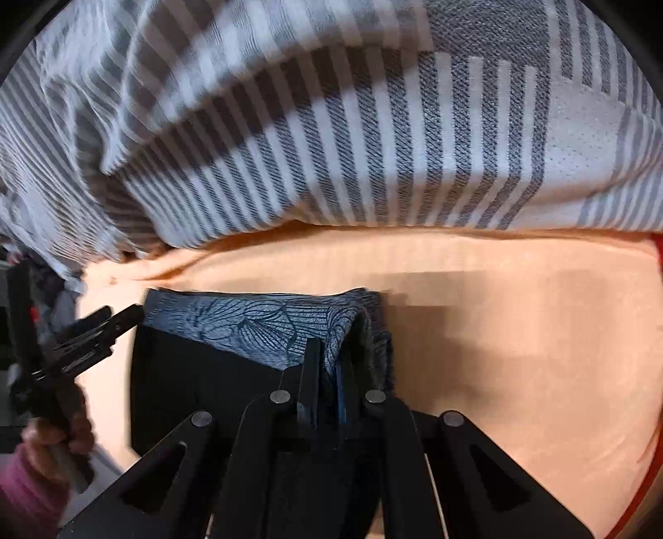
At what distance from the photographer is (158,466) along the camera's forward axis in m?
0.044

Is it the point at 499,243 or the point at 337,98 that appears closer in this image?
the point at 337,98

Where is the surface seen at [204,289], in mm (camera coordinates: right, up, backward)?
(-140, -10, -278)

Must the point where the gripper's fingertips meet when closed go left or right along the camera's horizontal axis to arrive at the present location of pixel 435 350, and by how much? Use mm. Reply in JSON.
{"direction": "right", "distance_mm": 80}

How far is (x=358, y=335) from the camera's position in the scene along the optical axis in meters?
0.115

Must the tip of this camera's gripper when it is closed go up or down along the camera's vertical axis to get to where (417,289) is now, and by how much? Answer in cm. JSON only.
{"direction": "up", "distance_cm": 3.0}

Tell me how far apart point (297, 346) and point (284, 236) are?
0.428 ft

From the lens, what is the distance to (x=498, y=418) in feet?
0.431

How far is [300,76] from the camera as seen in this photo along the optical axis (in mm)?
80

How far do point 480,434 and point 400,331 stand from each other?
12.2cm

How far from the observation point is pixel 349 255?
0.203 meters

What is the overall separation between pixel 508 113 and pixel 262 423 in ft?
0.507

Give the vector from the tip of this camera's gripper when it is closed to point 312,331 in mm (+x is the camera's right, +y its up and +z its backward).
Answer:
(-6, 12, 8)

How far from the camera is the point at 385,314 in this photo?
0.605 feet

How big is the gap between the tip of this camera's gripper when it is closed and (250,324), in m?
0.047

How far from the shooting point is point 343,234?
0.679 ft

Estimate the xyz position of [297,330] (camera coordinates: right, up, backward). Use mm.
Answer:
(-13, -25, -126)

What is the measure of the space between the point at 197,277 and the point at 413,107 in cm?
29.1

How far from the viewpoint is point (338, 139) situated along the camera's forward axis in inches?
4.26

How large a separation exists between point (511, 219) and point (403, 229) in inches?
3.32

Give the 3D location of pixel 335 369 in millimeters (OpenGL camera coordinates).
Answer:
(5, -36, -99)

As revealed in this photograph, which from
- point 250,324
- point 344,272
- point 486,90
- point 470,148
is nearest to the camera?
point 486,90

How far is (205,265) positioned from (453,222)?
0.264 metres

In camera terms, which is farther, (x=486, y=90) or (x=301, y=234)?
(x=301, y=234)

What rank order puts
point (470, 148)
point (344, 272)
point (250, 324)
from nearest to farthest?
1. point (470, 148)
2. point (250, 324)
3. point (344, 272)

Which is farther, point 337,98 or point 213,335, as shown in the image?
point 213,335

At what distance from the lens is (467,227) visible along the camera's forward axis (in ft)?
0.515
